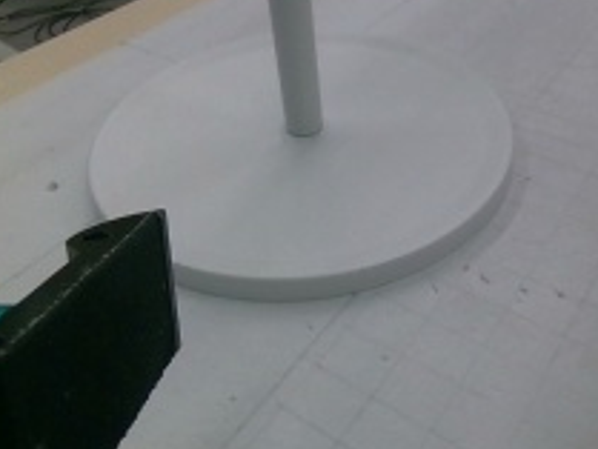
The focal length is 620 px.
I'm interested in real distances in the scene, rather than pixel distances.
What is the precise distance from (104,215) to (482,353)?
0.17m

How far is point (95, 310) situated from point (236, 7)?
0.42 meters

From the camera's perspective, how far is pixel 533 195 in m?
0.28

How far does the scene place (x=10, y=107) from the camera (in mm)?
385

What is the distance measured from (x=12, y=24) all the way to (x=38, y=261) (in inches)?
72.36

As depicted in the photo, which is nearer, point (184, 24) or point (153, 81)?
point (153, 81)

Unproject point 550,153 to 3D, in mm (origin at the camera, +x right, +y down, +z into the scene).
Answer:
(128, -36, 301)

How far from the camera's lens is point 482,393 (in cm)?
21.0

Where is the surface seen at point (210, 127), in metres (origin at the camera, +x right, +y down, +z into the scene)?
(-0.044, -0.050, 0.329)

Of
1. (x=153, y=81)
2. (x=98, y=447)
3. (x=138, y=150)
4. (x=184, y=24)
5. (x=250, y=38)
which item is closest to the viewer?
(x=98, y=447)

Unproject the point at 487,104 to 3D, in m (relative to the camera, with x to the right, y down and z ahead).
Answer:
(0.101, -0.064, 0.321)

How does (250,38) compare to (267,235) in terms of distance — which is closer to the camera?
(267,235)

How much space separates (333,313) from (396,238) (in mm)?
41

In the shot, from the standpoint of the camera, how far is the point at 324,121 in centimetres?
32.4

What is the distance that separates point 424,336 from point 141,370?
0.16 metres

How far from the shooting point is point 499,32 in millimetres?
401

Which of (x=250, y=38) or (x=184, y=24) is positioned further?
(x=184, y=24)

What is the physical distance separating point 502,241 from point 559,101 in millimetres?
122

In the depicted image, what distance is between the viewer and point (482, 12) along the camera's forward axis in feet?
1.39

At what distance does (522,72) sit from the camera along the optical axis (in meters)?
0.36

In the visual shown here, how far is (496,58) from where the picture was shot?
376 mm

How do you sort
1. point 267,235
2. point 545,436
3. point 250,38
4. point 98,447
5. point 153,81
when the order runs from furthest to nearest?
point 250,38
point 153,81
point 267,235
point 545,436
point 98,447

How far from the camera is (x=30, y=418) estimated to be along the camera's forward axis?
0.07m
